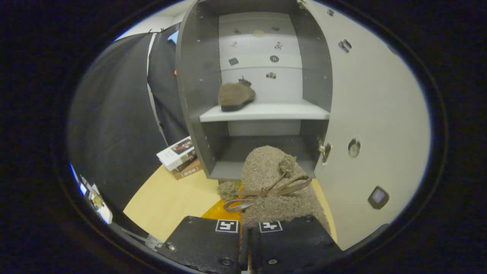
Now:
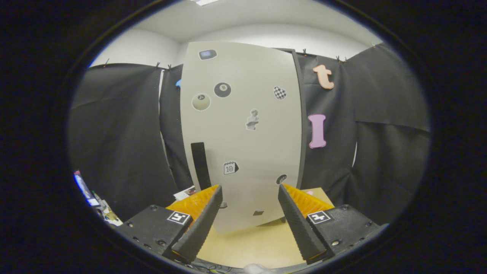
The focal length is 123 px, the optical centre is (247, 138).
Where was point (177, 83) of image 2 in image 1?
[169, 38]
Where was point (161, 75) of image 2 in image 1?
[152, 38]
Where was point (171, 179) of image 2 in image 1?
[161, 138]
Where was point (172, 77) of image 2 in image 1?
[165, 36]
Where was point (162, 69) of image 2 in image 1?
[154, 33]
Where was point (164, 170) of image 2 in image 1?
[153, 129]
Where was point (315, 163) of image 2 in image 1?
hidden
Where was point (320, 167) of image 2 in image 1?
hidden
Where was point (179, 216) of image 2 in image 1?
on the gripper
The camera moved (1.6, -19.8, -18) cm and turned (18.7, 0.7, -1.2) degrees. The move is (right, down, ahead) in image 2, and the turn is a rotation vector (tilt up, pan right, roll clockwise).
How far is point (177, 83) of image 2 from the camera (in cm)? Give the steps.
Match in image 1: (169, 38)
Lens distortion: too large to triangulate
Depth by eye ≈ 90.3 cm
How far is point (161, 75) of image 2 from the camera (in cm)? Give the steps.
Match in image 1: (152, 38)
Lens distortion: too large to triangulate
Depth by eye ≈ 87.2 cm
